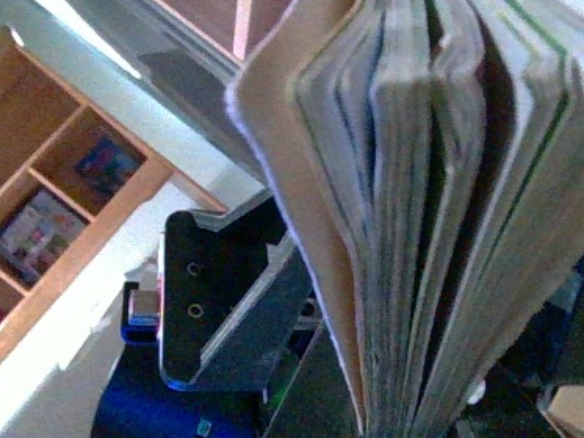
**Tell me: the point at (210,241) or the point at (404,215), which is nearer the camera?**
The point at (404,215)

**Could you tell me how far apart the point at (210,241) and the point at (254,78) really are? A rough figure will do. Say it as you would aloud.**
Fifteen centimetres

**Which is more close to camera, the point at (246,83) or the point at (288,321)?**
The point at (246,83)

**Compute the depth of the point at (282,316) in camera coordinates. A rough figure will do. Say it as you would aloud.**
Seventeen centimetres

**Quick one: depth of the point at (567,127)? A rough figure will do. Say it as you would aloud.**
Six centimetres

